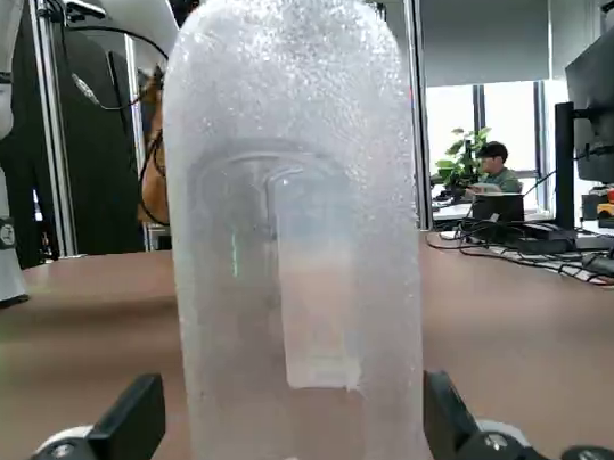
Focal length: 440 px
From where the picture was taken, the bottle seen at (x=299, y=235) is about 132 mm away.
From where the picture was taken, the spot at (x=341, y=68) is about 131 mm away.
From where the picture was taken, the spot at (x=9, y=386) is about 426 mm away.
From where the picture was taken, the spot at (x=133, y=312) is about 676 mm away.
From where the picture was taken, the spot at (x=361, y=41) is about 133 mm away.
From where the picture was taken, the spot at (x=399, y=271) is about 141 mm away.
